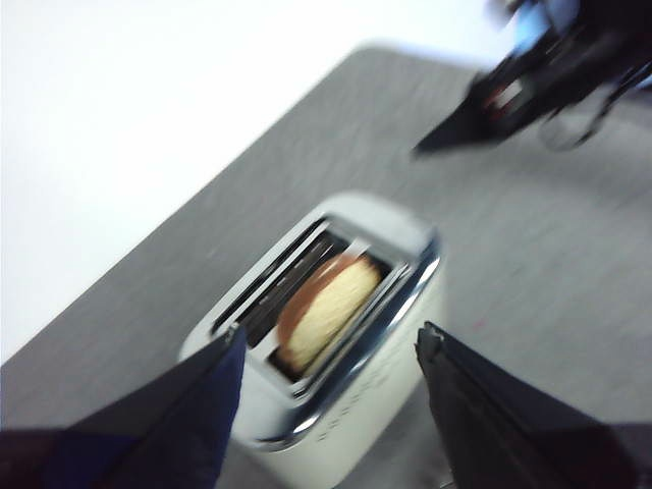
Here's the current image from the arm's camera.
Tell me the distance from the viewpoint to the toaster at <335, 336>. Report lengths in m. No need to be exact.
approximately 0.39 meters

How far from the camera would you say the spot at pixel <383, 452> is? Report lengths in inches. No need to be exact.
approximately 20 inches

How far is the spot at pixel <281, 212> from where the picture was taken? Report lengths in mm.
approximately 757 millimeters

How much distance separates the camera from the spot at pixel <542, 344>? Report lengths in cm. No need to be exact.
approximately 54 centimeters

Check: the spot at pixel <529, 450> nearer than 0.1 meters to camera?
yes

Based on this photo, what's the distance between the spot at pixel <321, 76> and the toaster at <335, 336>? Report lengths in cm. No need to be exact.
approximately 72 centimeters

